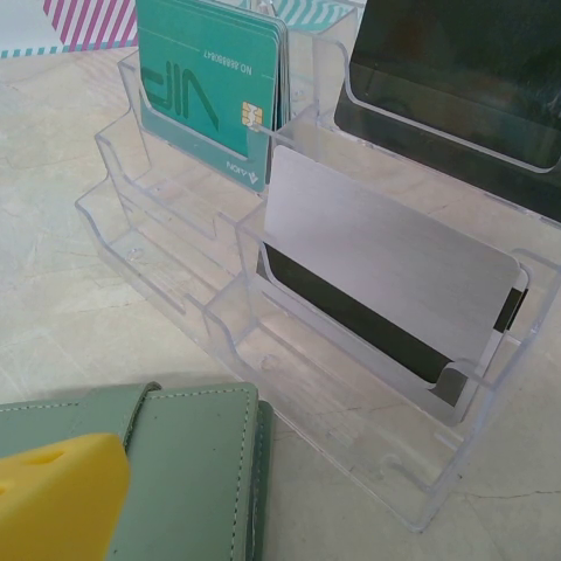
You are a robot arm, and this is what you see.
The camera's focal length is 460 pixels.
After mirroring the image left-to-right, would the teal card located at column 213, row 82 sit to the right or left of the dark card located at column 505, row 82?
right
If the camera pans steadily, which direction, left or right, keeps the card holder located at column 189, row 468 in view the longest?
left
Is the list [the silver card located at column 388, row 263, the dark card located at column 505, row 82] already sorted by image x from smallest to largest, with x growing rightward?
yes
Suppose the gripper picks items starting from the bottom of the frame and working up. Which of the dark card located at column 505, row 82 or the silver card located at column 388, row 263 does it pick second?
the dark card
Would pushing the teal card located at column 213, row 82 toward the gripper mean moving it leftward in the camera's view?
no
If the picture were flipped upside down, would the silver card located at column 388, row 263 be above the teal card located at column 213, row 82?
yes
